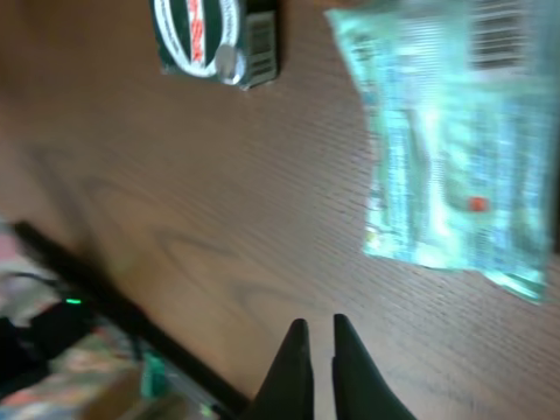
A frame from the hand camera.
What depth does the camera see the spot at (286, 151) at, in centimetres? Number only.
21.1
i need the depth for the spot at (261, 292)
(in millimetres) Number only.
293
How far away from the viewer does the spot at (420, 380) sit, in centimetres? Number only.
23.0
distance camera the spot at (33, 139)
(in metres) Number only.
0.433
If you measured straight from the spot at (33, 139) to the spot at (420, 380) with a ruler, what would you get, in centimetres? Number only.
45.0
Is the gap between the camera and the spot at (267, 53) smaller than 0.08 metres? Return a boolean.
false
